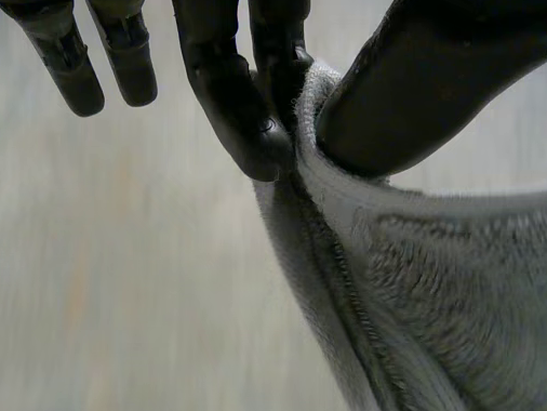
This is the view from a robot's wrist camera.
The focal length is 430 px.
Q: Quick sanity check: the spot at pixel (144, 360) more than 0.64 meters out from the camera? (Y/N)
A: N
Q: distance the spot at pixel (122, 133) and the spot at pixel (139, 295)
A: 0.263 meters
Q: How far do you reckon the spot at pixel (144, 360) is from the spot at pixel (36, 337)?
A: 0.128 meters
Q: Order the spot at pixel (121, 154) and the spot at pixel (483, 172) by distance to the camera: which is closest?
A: The spot at pixel (121, 154)
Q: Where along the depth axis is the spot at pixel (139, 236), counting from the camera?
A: 0.581 meters
